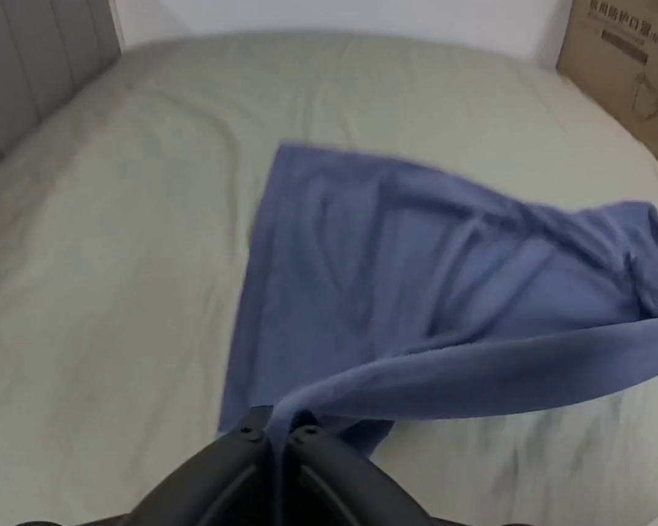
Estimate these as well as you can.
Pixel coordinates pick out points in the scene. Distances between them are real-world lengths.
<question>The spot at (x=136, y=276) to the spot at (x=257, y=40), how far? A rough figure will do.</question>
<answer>816mm.</answer>
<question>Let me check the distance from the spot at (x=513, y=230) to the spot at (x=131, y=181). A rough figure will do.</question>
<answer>462mm.</answer>
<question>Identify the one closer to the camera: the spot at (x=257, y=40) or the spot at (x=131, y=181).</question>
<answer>The spot at (x=131, y=181).</answer>
